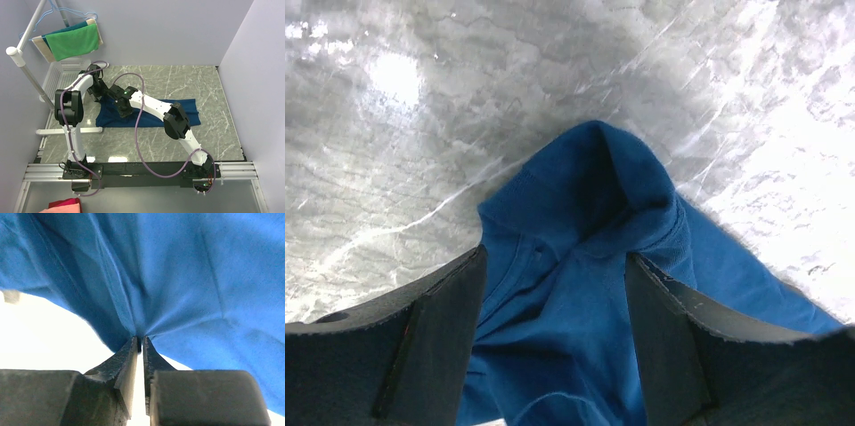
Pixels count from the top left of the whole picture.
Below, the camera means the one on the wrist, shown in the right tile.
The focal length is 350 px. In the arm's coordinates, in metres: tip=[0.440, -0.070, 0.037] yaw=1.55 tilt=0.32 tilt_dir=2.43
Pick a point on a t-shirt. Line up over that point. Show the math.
T-shirt: at (589, 204)
Spot straight below the gripper: (546, 222)
Error right in the picture ≈ 0.021 m
Error up in the picture ≈ 0.007 m
Picture right, in the arm's axes = (cos(yaw), sin(yaw)) = (cos(1.55), sin(1.55)) = (0.021, 1.000)
Picture up, in the arm's axes = (-sin(yaw), cos(yaw)) = (-1.000, 0.021)
Move = error right * picture right + error up * picture up = 0.021 * (0.021, 1.000) + 0.007 * (-1.000, 0.021) = (-0.007, 0.021) m
Goal = tip + move = (0.440, -0.070) + (-0.007, 0.021) = (0.433, -0.049) m
Length of the move = sqrt((-0.007)^2 + 0.021^2) = 0.022 m
Already lined up (within 0.02 m)? 0.022 >= 0.02, so no
